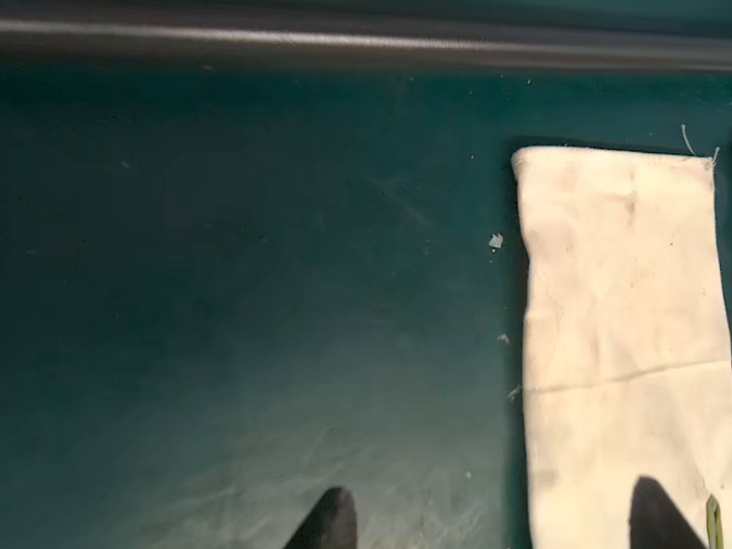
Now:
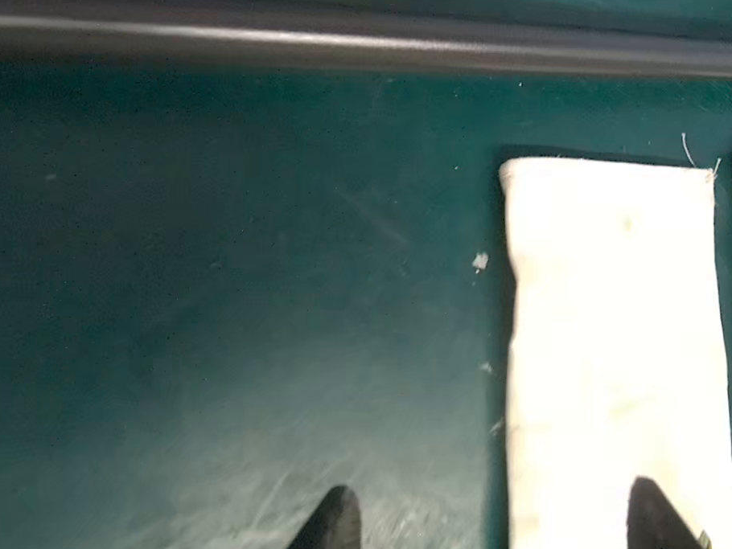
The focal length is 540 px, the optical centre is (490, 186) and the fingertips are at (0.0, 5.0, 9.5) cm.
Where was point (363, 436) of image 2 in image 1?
[393, 397]
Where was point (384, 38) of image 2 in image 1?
[395, 38]
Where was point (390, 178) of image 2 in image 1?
[413, 167]
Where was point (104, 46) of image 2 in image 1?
[146, 47]
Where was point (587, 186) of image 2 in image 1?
[592, 173]
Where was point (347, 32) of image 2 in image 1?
[362, 33]
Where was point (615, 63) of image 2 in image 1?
[615, 60]
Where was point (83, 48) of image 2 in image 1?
[127, 49]
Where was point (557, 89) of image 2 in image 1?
[564, 86]
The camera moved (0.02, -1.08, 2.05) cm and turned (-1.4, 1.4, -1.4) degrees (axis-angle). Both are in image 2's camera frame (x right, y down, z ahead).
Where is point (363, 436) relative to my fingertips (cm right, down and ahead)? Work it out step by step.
Match in image 1: (393, 397)
Lens distortion: small
With the camera's turn undone = (393, 397) rotated by (1.4, -1.4, 1.4) degrees = (375, 380)
Shift in y = 380 - 436 = -56 px
Pixels from centre = 380 - 186 = 194 px
Depth = (focal length × move down - pixels from centre × move ahead) / shift = (540 × (-1.08) - 194 × 2.05) / (-56) = (-583.2 - 397.7) / (-56) = -980.9 / (-56) = 17.5 cm
Right of the camera ≈ -4.1 cm
Down from the camera ≈ 7.5 cm
Offset = (right, down, depth) - fingertips = (-4.1, 7.5, 17.5) - (0.0, 5.0, 9.5) = (-4.1, 2.5, 8.0) cm
Between the fingers? no
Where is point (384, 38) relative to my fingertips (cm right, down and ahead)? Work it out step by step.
Match in image 1: (395, 38)
Lens distortion: small, but non-square pixels can throw off triangulation
Depth ≈ 16.8 cm
Right of the camera ≈ -3.3 cm
Down from the camera ≈ -4.3 cm
Offset = (right, down, depth) - fingertips = (-3.3, -4.3, 16.8) - (0.0, 5.0, 9.5) = (-3.3, -9.3, 7.3) cm
Between the fingers? no
